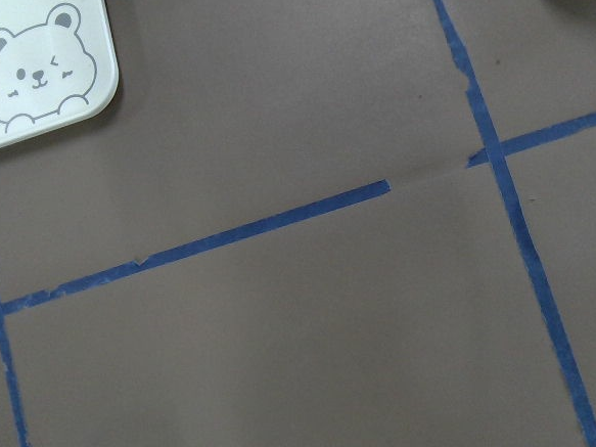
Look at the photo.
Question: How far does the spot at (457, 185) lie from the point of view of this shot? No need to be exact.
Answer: 13 inches

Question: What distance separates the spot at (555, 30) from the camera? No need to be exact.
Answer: 12 inches

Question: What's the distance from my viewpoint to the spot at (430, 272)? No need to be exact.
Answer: 13 inches

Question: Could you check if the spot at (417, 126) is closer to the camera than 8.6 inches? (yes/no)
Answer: no

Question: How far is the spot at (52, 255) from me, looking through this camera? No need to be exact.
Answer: 15 inches

